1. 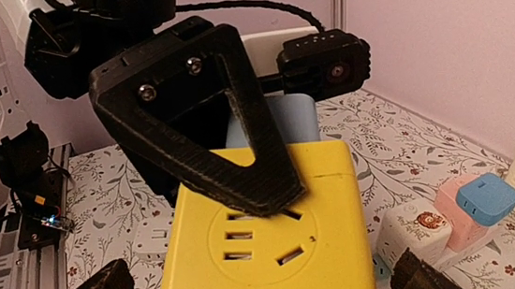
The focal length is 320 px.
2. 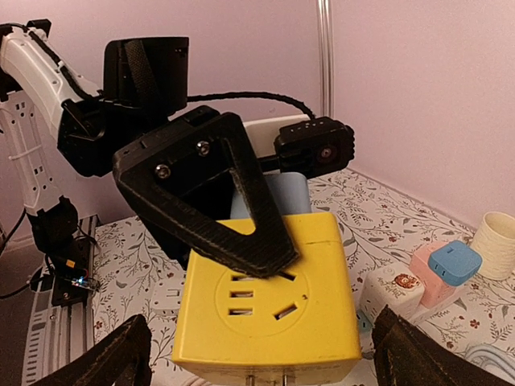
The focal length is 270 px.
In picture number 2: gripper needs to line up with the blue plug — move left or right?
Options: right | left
right

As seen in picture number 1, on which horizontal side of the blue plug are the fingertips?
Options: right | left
left

